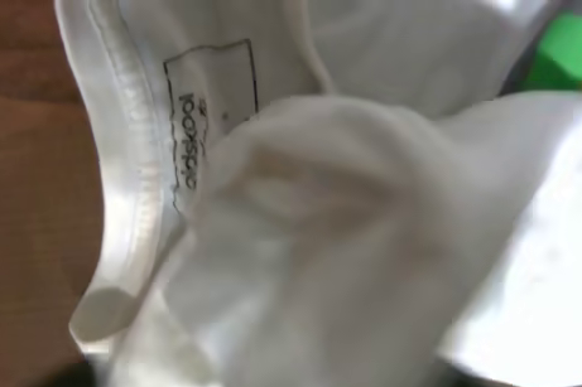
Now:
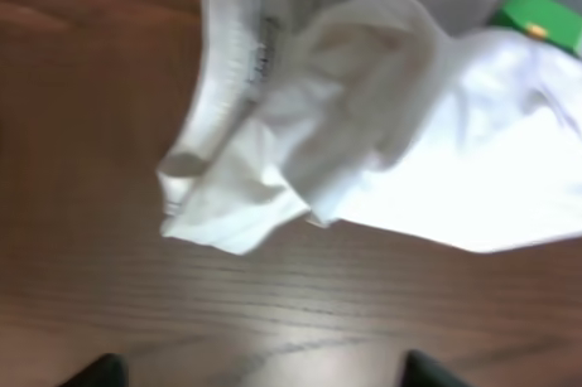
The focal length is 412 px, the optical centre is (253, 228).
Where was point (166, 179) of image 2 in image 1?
[80, 345]
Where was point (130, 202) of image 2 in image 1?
[51, 353]
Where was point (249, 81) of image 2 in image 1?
[174, 187]
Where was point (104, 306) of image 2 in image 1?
out of view
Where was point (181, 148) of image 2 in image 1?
[100, 282]
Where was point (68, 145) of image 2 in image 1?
out of view
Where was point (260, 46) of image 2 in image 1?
[177, 137]
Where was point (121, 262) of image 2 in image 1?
out of view
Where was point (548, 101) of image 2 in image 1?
out of view
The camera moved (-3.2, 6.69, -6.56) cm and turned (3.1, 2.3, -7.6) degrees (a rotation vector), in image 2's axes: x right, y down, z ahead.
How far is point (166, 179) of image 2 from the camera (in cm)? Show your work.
Same point in image 1: (80, 345)
Lens distortion: small
Without the rotation = (80, 345) rotated by (-3.1, -2.3, 7.6) degrees = (41, 346)
Parallax in y = 346 - 179 = 167 px
Pixels from centre = 346 - 228 = 118 px
Depth = (focal length * move down - pixels from centre * move ahead) / parallax = (412 * 6.69 - 118 * (-6.56)) / 167 = (2756.28 - (-774.08)) / 167 = 3530.36 / 167 = 21.1 cm
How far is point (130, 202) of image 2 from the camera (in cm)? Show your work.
Same point in image 1: (51, 353)
Lens distortion: small
Without the rotation = (51, 353) rotated by (-3.1, -2.3, 7.6) degrees = (10, 350)
Parallax in y = 350 - 202 = 148 px
Pixels from centre = 350 - 228 = 122 px
Depth = (focal length * move down - pixels from centre * move ahead) / parallax = (412 * 6.69 - 122 * (-6.56)) / 148 = (2756.28 - (-800.32)) / 148 = 3556.6 / 148 = 24.0 cm
